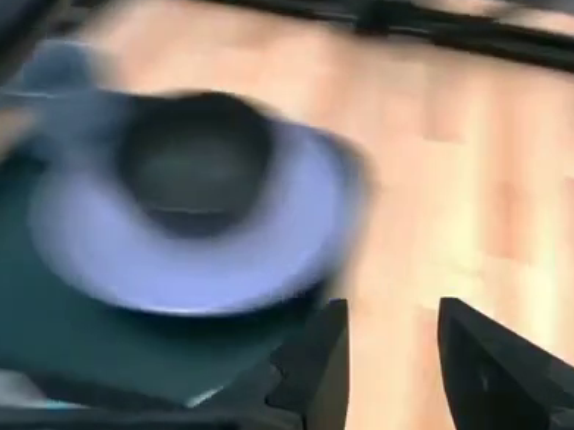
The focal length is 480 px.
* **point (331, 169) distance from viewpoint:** 19.4 inches
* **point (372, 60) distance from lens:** 26.0 inches
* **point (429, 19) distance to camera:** 26.7 inches
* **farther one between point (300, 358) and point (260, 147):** Point (260, 147)
